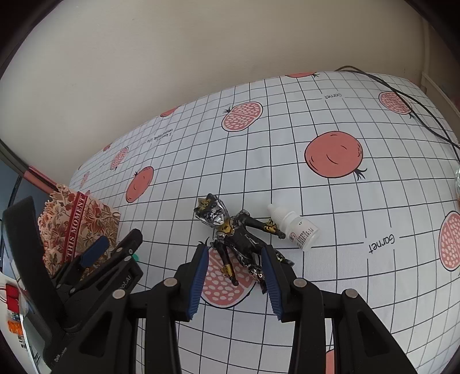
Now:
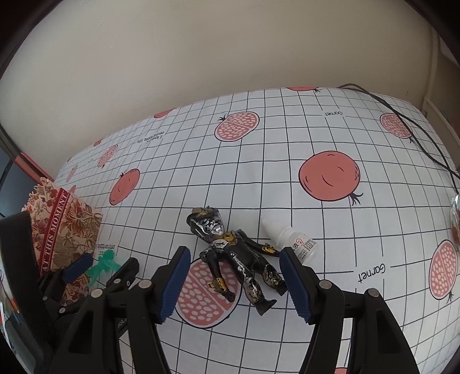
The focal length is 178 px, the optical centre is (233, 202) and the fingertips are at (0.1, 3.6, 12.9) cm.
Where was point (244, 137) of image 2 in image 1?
[250, 126]
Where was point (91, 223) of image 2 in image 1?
[110, 222]
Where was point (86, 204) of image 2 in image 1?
[103, 205]
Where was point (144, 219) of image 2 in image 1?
[162, 212]
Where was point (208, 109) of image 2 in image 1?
[213, 103]
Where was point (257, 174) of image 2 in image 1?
[265, 159]
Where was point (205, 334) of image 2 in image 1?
[227, 313]
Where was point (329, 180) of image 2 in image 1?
[333, 159]
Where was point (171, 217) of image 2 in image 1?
[188, 206]
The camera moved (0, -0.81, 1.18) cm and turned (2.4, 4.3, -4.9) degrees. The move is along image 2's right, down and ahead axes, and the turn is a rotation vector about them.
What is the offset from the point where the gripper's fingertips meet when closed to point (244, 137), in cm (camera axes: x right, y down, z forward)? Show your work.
Same point in image 1: (250, 126)
Lens distortion: small
With the camera's turn undone = (250, 126) rotated by (-2.4, -4.3, 4.9) degrees = (242, 136)
Disparity in x = 242 - 244 = -2 px, too small to triangulate
Depth: about 21.9 cm
Right of the camera: about 1.4 cm
Down from the camera: about -8.4 cm
Offset = (right, down, depth) - fingertips = (1.4, -8.4, 21.9) - (0.1, 3.6, 12.9) = (1.3, -12.0, 9.0) cm
Between the fingers? no
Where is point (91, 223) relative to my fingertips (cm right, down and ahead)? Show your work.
Same point in image 1: (110, 222)
Lens distortion: too large to triangulate
Depth: about 20.6 cm
Right of the camera: about -21.6 cm
Down from the camera: about 3.1 cm
Offset = (right, down, depth) - fingertips = (-21.6, 3.1, 20.6) - (0.1, 3.6, 12.9) = (-21.7, -0.5, 7.7) cm
Between the fingers? no
